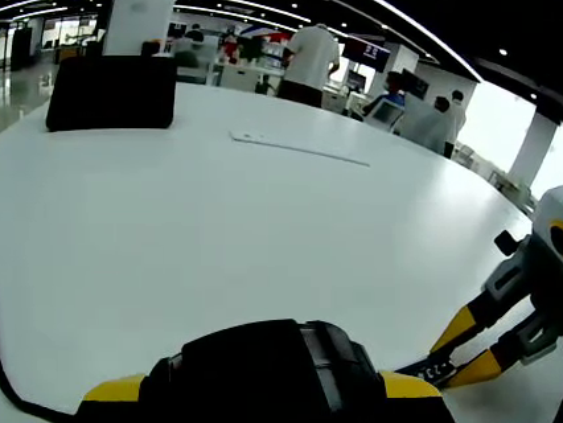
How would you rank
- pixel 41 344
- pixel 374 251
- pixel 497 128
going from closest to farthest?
pixel 41 344 < pixel 374 251 < pixel 497 128

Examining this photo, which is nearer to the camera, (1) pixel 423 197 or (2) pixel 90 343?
(2) pixel 90 343

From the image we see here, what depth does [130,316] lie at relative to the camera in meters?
0.147

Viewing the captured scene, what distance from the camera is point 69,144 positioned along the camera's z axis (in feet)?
0.983

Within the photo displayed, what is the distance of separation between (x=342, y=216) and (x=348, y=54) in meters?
3.767

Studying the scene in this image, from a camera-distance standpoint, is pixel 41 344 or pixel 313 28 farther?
pixel 313 28

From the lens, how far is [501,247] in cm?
24.2

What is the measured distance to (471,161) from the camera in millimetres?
4718

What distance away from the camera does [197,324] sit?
15.9cm

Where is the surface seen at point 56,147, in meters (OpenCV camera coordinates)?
(-0.305, -0.097, 0.287)

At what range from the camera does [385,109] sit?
2654mm

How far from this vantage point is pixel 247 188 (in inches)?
12.67

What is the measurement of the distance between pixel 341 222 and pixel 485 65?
255.12 inches

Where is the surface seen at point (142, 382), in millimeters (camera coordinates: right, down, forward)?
(-49, 59, 77)

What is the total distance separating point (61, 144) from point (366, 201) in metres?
0.444

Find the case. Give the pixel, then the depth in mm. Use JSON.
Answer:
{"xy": [263, 398], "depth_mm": 63}

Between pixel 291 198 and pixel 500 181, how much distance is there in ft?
18.504

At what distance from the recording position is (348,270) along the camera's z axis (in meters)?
0.248
